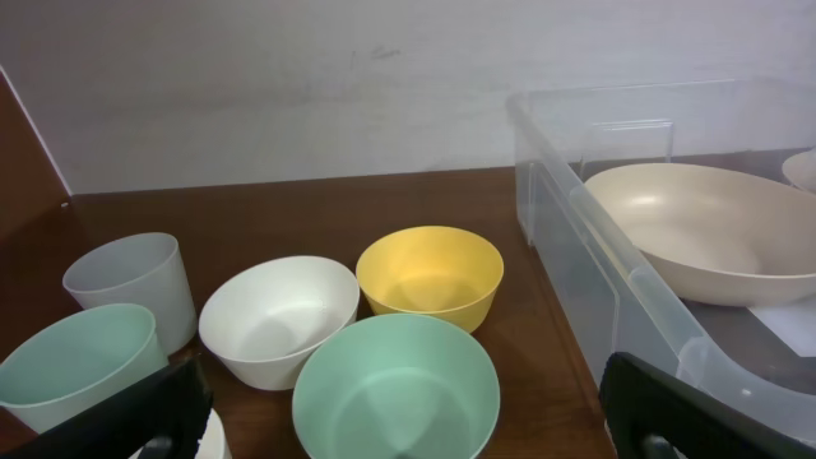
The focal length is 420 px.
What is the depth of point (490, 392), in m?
0.241
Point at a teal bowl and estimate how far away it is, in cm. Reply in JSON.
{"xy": [395, 400], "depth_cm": 28.0}
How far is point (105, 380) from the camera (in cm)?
21.0
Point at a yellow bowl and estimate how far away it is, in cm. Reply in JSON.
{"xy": [431, 268], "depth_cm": 39.8}
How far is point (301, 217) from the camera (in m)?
0.525
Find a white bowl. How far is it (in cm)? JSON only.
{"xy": [284, 305], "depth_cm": 36.5}
